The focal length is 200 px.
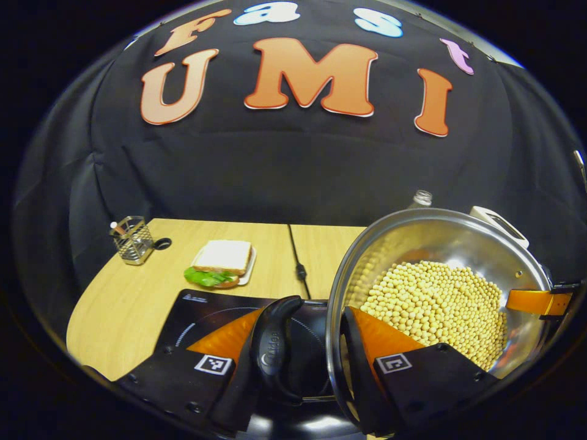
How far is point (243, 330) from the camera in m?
0.104

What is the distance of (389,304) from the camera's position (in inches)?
6.81

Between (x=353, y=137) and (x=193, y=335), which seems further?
(x=353, y=137)

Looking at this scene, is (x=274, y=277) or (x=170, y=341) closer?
(x=170, y=341)

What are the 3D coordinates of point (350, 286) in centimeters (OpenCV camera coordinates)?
(4.8, 6.5, 15.5)

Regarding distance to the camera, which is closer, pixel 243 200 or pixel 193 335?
pixel 193 335

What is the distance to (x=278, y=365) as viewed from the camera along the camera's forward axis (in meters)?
0.075

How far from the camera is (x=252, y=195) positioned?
23.28 inches

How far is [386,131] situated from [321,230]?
382 mm

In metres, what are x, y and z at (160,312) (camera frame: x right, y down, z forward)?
(-0.256, 0.199, 0.268)

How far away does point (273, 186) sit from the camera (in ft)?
1.862

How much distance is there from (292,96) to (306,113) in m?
0.067

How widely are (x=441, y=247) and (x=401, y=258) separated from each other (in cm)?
6.9

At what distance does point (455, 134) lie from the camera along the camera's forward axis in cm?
40.5

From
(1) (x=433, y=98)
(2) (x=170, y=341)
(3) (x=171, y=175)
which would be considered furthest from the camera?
(3) (x=171, y=175)

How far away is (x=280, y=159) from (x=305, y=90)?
0.763 ft

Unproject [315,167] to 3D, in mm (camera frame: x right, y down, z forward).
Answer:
(60, -169, 528)

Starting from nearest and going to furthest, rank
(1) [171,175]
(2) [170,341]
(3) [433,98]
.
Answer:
(2) [170,341], (3) [433,98], (1) [171,175]

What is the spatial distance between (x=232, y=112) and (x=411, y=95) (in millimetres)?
517

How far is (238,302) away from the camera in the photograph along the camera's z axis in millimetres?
284

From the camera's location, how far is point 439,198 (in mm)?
569

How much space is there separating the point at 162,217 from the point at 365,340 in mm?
811

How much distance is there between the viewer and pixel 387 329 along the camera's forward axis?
0.096 m
